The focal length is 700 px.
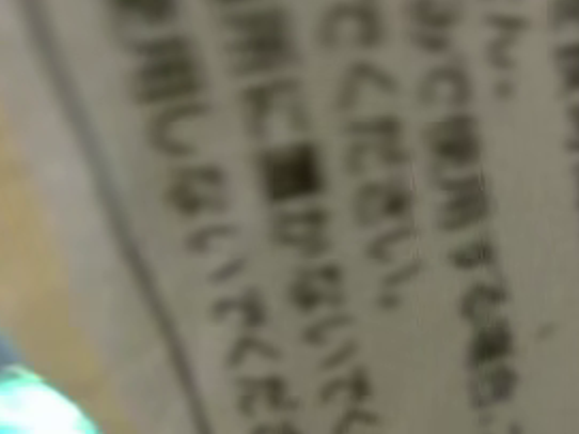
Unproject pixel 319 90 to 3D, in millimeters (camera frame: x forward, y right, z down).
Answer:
(60, 3, -11)

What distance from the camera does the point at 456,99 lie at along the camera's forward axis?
6.2 centimetres

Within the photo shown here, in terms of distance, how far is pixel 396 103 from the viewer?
6.1cm

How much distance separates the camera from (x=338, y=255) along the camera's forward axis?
0.213 ft

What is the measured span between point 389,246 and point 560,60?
24mm

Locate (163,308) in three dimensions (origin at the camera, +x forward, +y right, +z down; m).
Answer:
(0.066, -0.011, 0.008)

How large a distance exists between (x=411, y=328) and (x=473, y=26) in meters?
0.029

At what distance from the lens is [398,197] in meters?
0.064

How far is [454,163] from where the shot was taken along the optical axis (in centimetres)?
6.4

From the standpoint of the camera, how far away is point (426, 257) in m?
0.066

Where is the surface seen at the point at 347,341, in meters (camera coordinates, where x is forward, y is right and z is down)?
(0.067, 0.006, 0.012)

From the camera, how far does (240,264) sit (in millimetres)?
64

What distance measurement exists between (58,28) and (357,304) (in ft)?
0.113

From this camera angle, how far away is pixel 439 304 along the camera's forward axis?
0.068m

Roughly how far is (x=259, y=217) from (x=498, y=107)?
0.024 meters

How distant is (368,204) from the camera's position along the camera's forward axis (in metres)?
0.064

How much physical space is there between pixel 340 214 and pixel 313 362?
15 mm

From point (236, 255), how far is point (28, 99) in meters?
0.021
